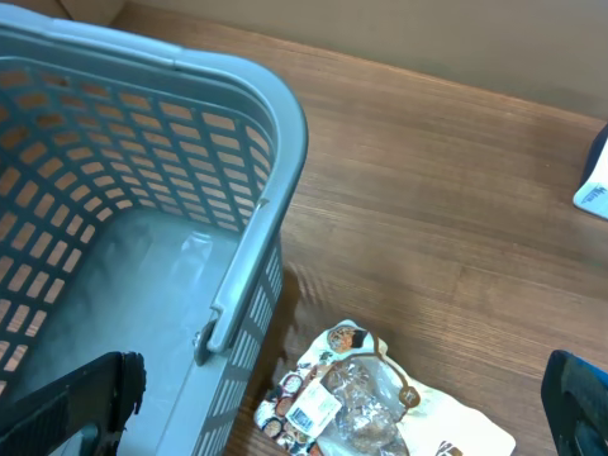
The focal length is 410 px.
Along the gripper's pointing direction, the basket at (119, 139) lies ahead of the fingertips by 29.7 cm.
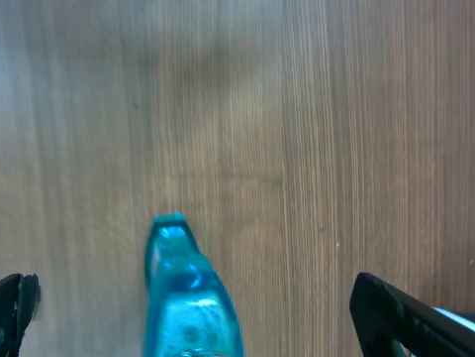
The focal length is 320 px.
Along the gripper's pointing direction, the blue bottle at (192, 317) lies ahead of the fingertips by 0.8 cm.
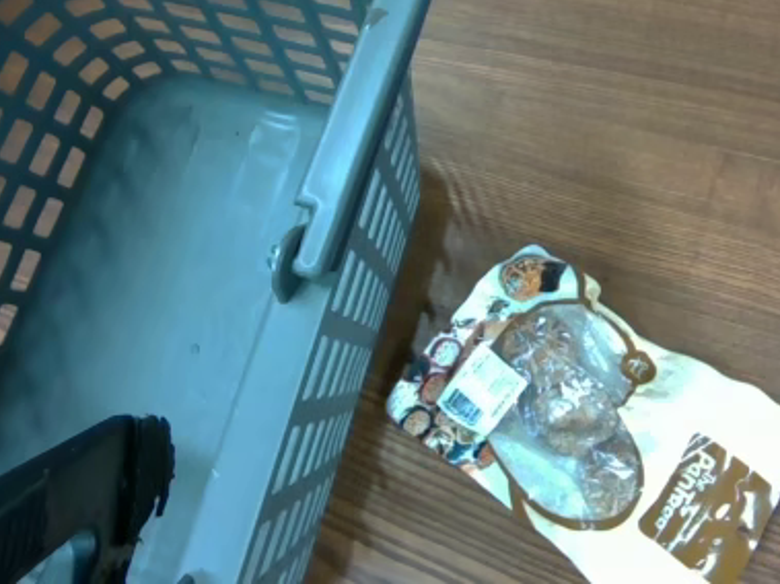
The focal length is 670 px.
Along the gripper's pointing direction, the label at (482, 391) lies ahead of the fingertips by 25.6 cm.
